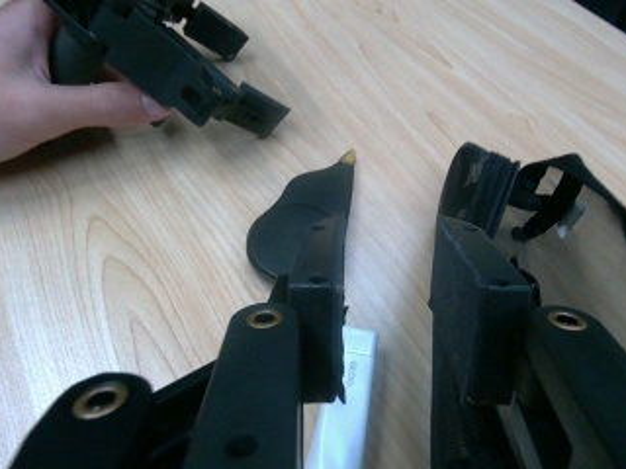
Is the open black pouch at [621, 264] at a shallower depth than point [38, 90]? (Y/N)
Y.
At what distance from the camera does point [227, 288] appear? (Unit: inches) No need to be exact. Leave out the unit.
9
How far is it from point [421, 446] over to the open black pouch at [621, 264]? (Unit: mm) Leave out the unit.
115
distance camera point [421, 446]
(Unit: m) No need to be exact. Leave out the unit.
0.18
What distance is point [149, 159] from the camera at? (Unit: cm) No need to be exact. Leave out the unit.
26
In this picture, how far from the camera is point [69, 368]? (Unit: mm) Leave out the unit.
193
